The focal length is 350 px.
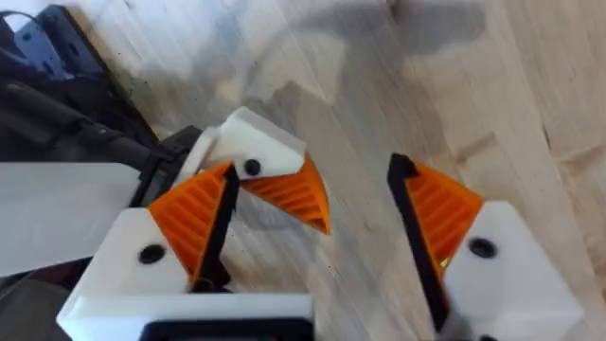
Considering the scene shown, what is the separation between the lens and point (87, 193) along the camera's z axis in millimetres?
190

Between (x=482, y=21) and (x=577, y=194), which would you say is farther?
(x=577, y=194)

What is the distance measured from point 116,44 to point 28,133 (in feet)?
0.667

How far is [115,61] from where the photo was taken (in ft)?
1.248

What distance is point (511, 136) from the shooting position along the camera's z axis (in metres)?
0.371

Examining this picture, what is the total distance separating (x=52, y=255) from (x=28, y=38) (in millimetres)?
319

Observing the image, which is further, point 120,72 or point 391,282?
point 391,282

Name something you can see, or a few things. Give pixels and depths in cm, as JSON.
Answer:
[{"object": "small orange ribbed plastic wedge", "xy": [295, 193], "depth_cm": 23.1}, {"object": "white plastic holder block", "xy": [253, 147], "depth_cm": 20.8}]

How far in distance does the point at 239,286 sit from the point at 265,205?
0.128m

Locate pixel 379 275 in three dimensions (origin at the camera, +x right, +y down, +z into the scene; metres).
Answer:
(0.091, 0.138, 0.436)

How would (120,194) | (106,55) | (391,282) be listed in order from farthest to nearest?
(391,282) → (106,55) → (120,194)

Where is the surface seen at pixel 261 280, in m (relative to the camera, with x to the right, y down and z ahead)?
(-0.059, 0.150, 0.452)

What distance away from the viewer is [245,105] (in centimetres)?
38.1

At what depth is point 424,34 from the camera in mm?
346

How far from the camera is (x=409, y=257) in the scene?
16.74 inches

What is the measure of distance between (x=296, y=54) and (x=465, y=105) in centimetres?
18.5

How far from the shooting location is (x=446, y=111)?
36.7cm

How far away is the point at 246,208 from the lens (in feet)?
1.374
